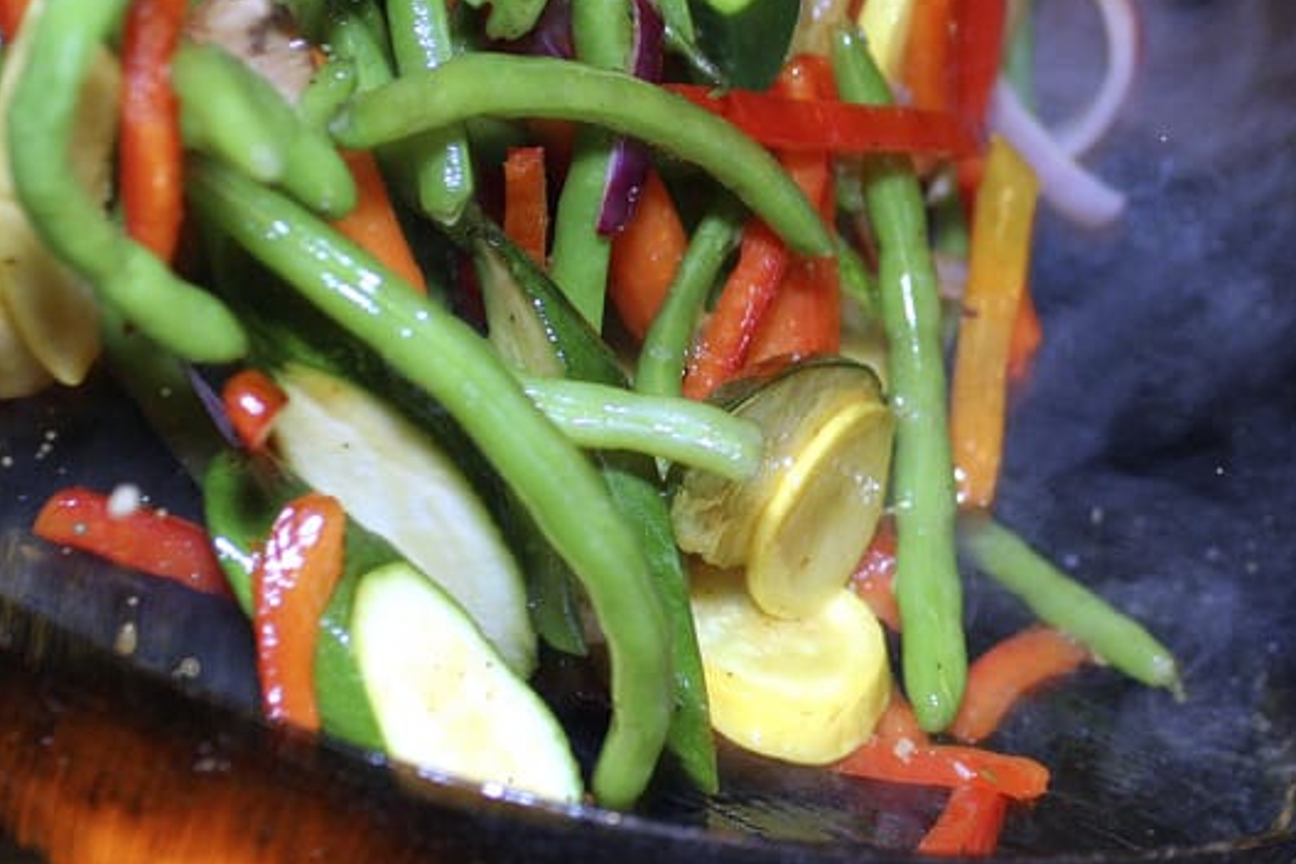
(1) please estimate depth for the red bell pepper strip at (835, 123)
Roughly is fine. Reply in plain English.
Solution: By my estimate, the red bell pepper strip at (835, 123) is 39 centimeters from the camera.
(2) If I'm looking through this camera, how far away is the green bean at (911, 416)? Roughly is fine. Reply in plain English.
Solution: From the viewpoint of this photo, the green bean at (911, 416) is 41 centimeters away.
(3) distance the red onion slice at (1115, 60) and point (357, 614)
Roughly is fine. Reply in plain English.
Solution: Going straight from the red onion slice at (1115, 60) to point (357, 614) covers 20 centimeters.
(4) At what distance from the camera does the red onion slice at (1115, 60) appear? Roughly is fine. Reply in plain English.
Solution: By my estimate, the red onion slice at (1115, 60) is 49 centimeters from the camera.
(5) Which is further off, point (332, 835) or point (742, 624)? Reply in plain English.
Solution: Of point (332, 835) and point (742, 624), the one farther from the camera is point (742, 624).
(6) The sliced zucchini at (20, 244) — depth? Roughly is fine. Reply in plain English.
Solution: Looking through the camera, the sliced zucchini at (20, 244) is about 33 centimeters away.
